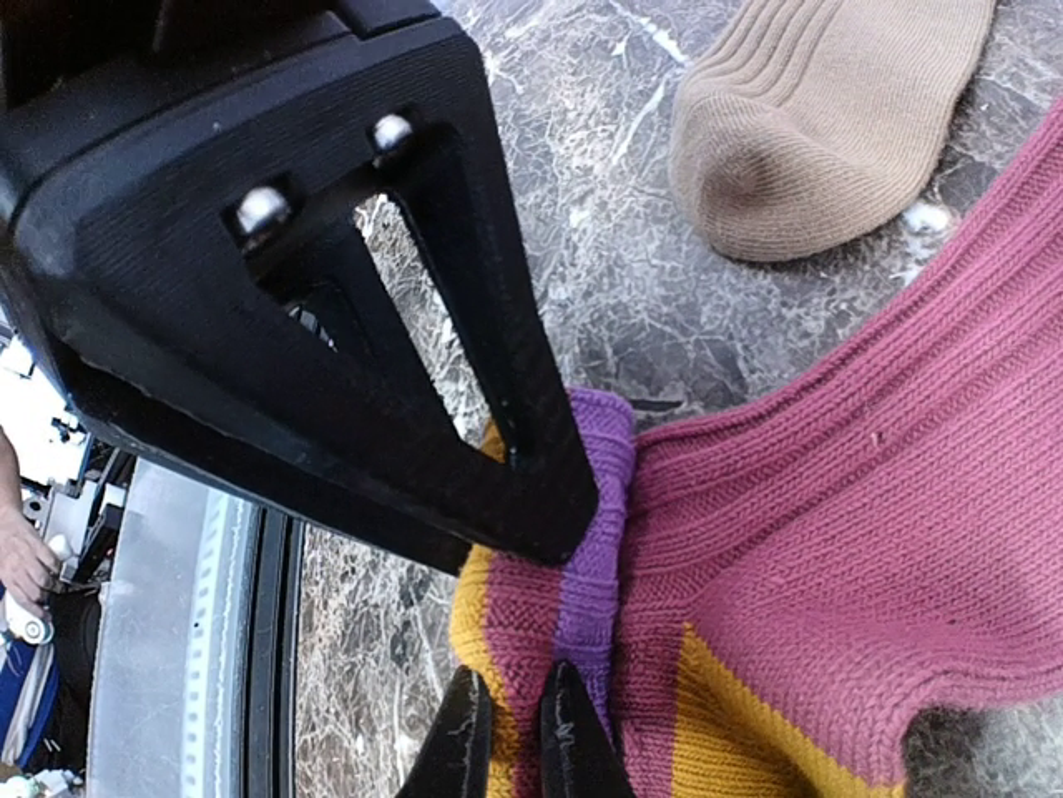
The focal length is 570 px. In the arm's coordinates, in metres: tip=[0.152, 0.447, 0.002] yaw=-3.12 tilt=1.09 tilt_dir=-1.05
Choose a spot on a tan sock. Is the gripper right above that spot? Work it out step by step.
Tan sock: at (814, 115)
Where the gripper would land: (518, 689)
Gap right in the image ≈ 0.076 m
Gap up in the image ≈ 0.108 m
Image right, in the arm's axes = (cos(yaw), sin(yaw)) = (cos(-3.12), sin(-3.12)) = (-1.000, -0.022)
Image up, in the arm's axes = (-sin(yaw), cos(yaw)) = (0.022, -1.000)
Move = gap right · image right + gap up · image up = 0.076 · (-1.000, -0.022) + 0.108 · (0.022, -1.000) = (-0.074, -0.110) m
Target = tip + move = (0.152, 0.447) + (-0.074, -0.110) = (0.078, 0.337) m
Length of the move = √((-0.074)² + (-0.110)²) = 0.133 m
Lined up (within 0.02 m)? 0.133 ≥ 0.02, so no
